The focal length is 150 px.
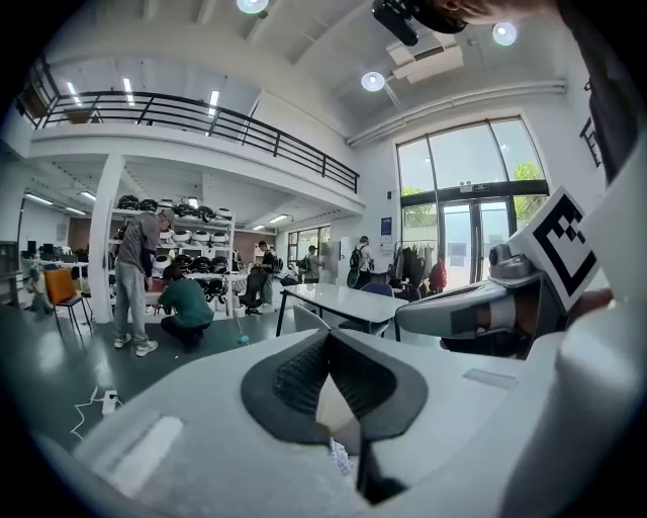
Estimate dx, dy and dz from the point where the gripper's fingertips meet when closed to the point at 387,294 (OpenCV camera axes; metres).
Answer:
(0.621, 0.346, 1.351)

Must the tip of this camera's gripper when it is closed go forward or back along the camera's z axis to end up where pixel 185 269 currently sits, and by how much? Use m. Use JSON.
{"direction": "forward", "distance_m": 1.645}

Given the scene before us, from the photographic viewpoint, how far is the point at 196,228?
203.1 cm

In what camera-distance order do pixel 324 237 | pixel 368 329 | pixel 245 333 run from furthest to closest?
pixel 324 237 > pixel 245 333 > pixel 368 329

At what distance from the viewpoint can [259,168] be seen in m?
2.243

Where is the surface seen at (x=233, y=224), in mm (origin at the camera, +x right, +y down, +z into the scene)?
(-1452, -496, 2152)

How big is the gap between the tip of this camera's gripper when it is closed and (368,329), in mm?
871

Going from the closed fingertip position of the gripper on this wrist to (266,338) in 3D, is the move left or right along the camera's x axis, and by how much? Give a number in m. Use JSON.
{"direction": "left", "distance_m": 0.771}

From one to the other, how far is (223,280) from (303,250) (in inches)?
173.66

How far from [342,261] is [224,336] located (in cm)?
321.1

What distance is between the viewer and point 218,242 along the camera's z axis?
81.74 inches

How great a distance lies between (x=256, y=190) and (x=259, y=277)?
203.1 cm

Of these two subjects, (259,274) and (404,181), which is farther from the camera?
(404,181)

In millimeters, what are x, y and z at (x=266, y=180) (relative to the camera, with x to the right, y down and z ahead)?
(-1016, -1288, 2363)

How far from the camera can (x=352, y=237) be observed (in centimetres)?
416.6

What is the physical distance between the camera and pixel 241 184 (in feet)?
9.460

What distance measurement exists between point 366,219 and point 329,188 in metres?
1.453

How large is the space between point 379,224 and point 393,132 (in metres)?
2.776

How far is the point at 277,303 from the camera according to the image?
382.2cm

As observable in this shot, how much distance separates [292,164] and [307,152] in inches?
33.25

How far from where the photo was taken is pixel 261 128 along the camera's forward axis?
2.376 m

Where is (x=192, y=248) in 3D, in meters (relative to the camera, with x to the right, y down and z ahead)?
(-1.930, -0.106, 1.800)

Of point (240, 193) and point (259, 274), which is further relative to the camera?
point (240, 193)

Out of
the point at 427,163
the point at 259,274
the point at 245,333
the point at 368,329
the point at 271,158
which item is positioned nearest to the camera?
the point at 368,329

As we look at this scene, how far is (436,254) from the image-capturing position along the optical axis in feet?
9.613

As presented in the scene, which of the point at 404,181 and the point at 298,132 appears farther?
the point at 404,181

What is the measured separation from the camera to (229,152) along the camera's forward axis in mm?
1815
